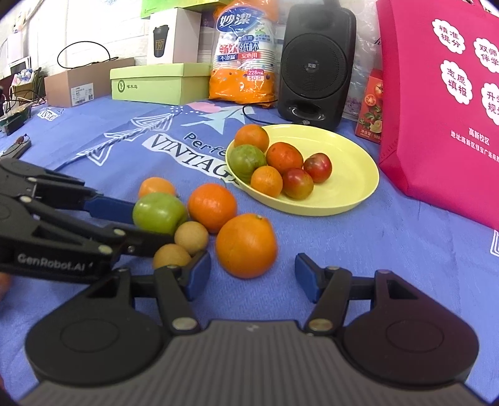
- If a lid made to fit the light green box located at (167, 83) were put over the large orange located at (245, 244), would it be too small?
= no
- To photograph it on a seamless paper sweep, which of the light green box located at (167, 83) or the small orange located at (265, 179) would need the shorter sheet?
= the small orange
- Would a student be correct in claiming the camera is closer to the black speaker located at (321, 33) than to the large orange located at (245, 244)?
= no
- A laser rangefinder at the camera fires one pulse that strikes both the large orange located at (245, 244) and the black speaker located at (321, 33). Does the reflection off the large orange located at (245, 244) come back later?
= no
